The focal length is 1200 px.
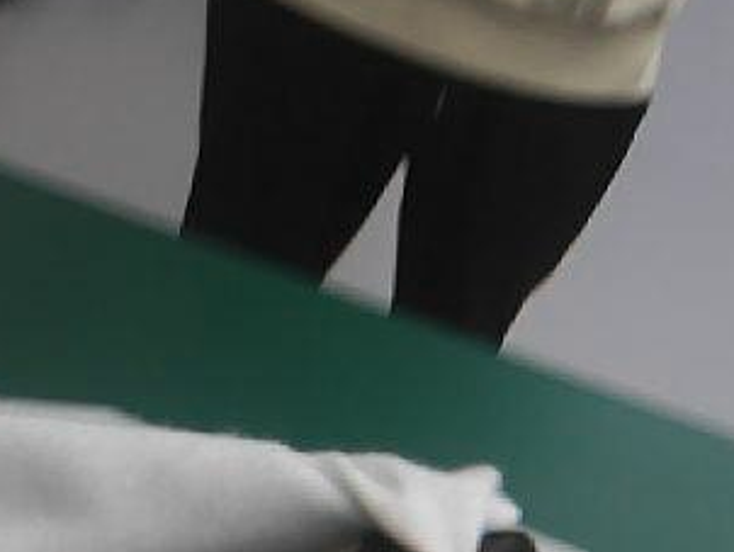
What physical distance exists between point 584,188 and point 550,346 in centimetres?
89.5

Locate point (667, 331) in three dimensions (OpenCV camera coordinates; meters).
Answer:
(0.514, 0.096, 2.031)

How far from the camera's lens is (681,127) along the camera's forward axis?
255.4 cm

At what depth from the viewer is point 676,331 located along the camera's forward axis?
6.677 ft

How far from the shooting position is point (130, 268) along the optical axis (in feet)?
2.38

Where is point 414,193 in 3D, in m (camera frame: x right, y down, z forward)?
(0.046, -0.079, 1.149)

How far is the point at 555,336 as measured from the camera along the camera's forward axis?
1.96 m

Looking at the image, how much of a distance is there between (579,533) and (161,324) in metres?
0.26

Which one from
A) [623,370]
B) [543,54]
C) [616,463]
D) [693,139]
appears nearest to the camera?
[616,463]

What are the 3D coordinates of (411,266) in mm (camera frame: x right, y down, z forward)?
(45, -10, 1204)

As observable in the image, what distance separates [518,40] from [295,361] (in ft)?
1.20

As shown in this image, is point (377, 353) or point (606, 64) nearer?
point (377, 353)

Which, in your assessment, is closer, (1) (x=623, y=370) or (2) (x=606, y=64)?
(2) (x=606, y=64)

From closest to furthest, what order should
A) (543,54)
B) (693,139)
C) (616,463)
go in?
1. (616,463)
2. (543,54)
3. (693,139)

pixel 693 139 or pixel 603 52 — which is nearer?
pixel 603 52

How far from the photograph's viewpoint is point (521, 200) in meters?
1.07

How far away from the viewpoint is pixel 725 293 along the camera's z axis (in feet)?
7.04

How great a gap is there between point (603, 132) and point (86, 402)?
0.55 metres

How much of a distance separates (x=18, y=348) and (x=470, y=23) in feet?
1.44

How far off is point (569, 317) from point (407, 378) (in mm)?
1354

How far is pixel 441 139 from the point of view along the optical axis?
1074mm

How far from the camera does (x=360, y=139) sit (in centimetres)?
107.3

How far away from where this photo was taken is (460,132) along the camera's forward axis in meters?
1.05
